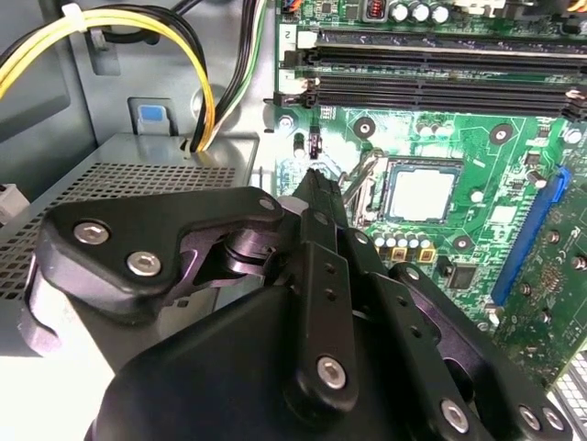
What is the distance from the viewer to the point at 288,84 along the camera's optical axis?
17.3cm

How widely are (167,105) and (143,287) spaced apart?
6.56 inches

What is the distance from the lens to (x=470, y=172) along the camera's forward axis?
0.213 meters

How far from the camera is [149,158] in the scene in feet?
0.618

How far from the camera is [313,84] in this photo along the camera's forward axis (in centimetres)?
18.0

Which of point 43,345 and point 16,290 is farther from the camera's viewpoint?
point 16,290

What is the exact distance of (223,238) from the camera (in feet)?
0.353

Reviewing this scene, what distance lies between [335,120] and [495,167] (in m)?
0.099

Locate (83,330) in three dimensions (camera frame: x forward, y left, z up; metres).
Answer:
(0.065, 0.038, -0.020)

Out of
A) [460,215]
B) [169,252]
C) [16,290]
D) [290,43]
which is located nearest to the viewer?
[169,252]

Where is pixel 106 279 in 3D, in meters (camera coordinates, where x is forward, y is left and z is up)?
(0.065, 0.033, -0.011)

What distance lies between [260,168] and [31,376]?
0.157m

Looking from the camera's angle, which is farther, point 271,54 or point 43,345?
point 271,54

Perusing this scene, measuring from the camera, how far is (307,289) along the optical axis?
81 mm

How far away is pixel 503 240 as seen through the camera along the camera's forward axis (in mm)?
238

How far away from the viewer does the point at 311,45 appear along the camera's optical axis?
0.161 m

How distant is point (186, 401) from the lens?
2.15 inches

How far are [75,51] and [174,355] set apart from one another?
19.7 centimetres

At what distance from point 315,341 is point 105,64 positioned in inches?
7.75

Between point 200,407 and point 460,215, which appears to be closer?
point 200,407

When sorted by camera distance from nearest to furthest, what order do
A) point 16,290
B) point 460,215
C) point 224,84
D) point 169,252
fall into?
point 169,252
point 16,290
point 224,84
point 460,215

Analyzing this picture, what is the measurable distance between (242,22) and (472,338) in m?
0.164

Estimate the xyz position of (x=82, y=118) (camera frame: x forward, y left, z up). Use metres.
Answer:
(0.207, 0.121, 0.057)
